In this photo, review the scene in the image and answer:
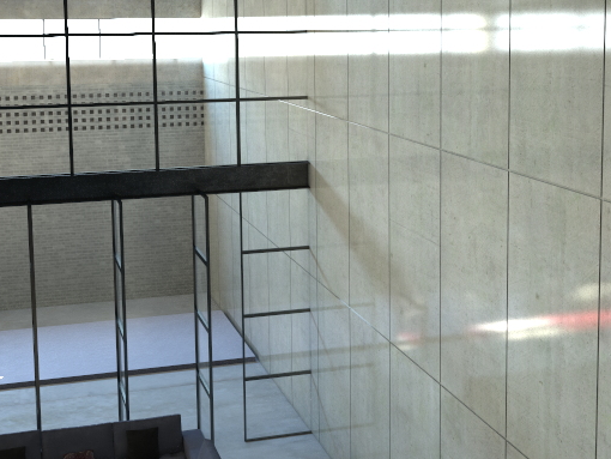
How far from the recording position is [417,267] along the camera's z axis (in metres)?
10.6

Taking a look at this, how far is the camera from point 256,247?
1432 centimetres

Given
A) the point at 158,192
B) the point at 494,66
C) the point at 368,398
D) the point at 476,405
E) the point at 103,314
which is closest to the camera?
the point at 494,66

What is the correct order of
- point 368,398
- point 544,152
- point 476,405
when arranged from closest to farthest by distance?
point 544,152 → point 476,405 → point 368,398

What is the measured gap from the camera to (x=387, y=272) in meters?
11.5

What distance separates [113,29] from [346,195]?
3.66 metres

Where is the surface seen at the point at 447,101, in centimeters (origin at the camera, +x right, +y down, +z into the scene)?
(131, -118, 957)

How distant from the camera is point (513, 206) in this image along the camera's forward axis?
8450 mm

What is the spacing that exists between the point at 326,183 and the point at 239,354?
5.60 meters

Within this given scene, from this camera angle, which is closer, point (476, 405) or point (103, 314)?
point (476, 405)

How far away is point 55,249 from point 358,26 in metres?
11.5

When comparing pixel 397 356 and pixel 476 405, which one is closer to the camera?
pixel 476 405

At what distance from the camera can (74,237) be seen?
21518 mm

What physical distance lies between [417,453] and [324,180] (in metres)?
4.01

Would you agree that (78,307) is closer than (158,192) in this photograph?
No

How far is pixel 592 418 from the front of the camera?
7.54 metres

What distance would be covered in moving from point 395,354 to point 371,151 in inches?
87.8

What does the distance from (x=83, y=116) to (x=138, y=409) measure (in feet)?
16.1

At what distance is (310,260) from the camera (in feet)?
47.5

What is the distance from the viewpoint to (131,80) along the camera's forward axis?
44.0ft

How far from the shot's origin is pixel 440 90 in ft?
31.9

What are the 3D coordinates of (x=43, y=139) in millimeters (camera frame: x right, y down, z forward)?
(-3286, -1137, 13279)

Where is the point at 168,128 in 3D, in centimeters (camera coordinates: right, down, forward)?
(-178, -131, 1367)
